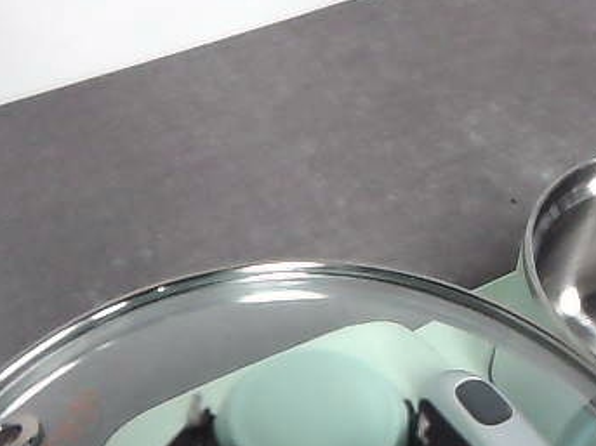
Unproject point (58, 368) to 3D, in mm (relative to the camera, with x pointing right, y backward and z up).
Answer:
(-52, -171, -32)

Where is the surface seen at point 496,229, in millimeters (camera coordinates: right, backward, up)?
(136, -537, -5)

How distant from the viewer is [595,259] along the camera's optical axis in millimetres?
376

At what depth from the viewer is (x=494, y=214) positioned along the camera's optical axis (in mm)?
548

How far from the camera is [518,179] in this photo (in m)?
0.571

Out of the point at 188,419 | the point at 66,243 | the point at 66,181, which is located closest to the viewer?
the point at 188,419

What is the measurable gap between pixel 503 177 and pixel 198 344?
1.415ft

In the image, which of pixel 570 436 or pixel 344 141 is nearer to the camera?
pixel 570 436

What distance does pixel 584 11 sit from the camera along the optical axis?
72.2 centimetres

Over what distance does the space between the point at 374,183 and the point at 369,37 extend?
0.188 m

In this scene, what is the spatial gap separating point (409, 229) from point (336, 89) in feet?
0.545

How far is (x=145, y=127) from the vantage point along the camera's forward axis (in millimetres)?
618

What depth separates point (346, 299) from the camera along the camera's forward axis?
7.65 inches

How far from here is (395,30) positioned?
2.321 feet

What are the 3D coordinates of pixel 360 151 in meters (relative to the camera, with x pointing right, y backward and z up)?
(0.047, -0.595, 0.054)

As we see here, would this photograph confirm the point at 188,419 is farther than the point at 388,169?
No

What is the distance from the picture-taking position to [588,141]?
0.599 m

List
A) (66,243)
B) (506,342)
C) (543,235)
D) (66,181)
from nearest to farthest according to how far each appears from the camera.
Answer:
(506,342) < (543,235) < (66,243) < (66,181)

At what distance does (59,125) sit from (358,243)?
26.0 centimetres

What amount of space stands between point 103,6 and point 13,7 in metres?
0.069

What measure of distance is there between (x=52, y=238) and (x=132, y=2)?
0.720 feet

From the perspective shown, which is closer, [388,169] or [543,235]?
[543,235]

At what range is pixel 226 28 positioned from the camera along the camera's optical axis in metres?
0.704
